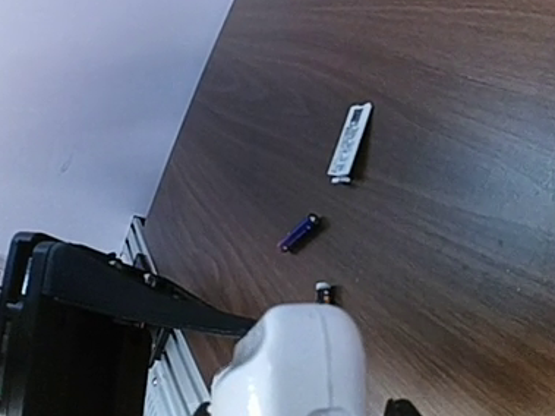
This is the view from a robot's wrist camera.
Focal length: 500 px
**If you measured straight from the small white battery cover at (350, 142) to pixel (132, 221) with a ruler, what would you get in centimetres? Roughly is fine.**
About 55 cm

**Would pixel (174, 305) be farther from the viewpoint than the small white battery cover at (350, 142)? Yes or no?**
No

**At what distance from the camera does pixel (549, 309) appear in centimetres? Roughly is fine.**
About 20 cm

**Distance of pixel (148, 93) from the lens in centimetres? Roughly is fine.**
About 74 cm

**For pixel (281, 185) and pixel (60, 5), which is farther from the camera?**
Pixel (60, 5)

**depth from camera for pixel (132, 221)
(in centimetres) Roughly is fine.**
About 81 cm

